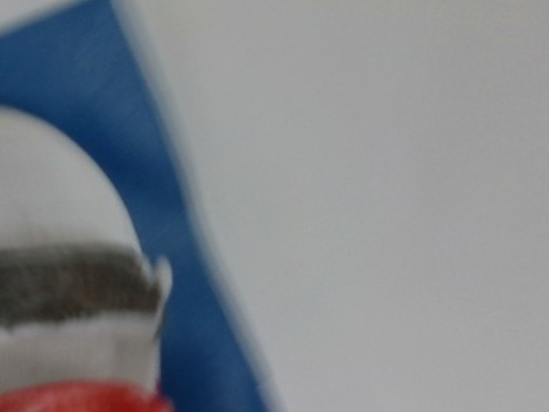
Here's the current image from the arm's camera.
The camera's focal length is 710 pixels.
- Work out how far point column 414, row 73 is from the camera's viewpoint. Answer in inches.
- Around 7.0 in.
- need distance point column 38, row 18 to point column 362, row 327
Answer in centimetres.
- 9.9 cm
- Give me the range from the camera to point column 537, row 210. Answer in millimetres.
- Roughly 195 mm.
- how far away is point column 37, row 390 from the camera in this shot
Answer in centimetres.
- Depth: 12.0 cm.
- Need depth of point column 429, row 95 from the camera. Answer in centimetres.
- Maybe 17.9 cm.
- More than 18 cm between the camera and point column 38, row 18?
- no
